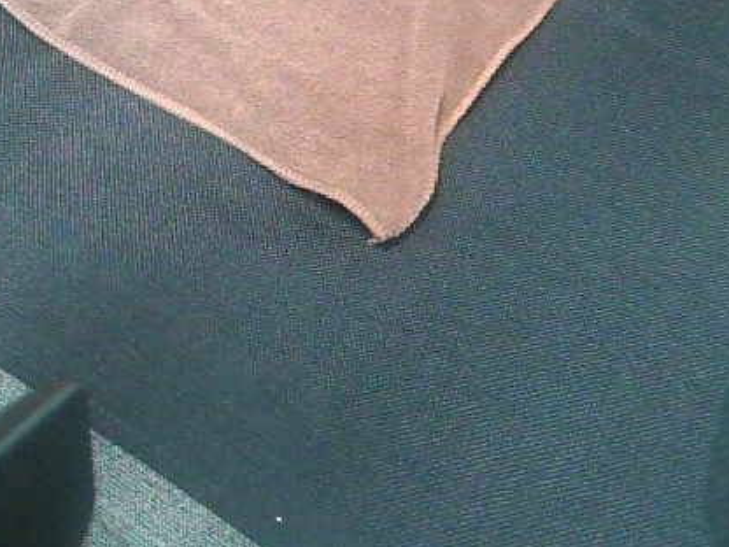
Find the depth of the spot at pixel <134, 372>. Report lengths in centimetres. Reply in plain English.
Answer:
The spot at pixel <134, 372> is at a depth of 35.4 centimetres.
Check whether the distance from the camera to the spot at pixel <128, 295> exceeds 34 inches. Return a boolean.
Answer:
false
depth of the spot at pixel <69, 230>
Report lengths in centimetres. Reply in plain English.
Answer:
Seen from the camera, the spot at pixel <69, 230> lies at a depth of 37.8 centimetres.
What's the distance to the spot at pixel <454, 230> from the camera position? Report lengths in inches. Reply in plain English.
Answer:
From the viewpoint of this photo, the spot at pixel <454, 230> is 15.1 inches away.
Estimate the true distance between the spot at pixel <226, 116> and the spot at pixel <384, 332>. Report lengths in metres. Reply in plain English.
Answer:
The distance separating the spot at pixel <226, 116> and the spot at pixel <384, 332> is roughly 0.126 metres.
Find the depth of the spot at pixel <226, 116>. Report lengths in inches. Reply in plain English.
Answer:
Relative to the camera, the spot at pixel <226, 116> sits at a depth of 15.9 inches.
